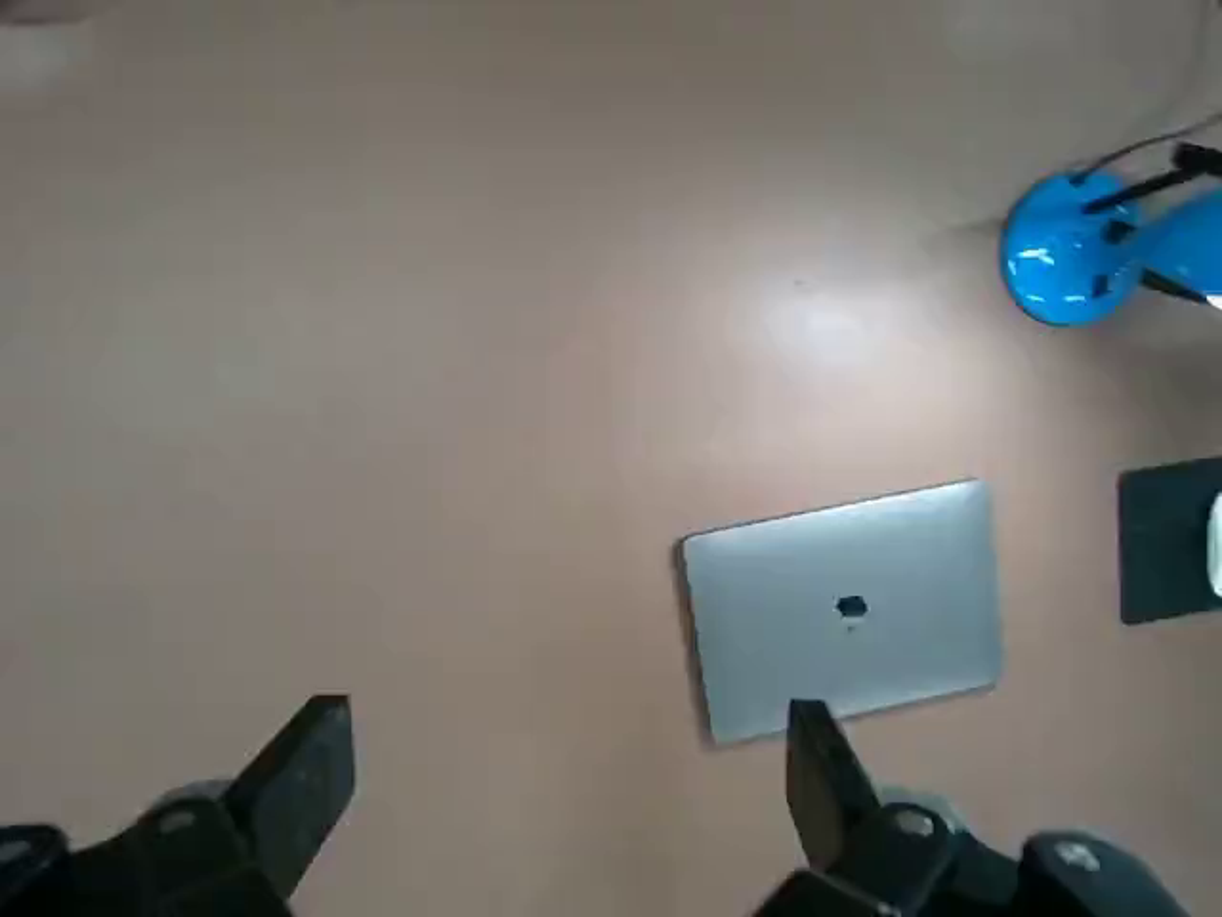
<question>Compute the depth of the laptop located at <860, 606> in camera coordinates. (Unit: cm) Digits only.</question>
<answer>70.6</answer>
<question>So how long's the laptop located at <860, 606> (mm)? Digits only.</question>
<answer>298</answer>
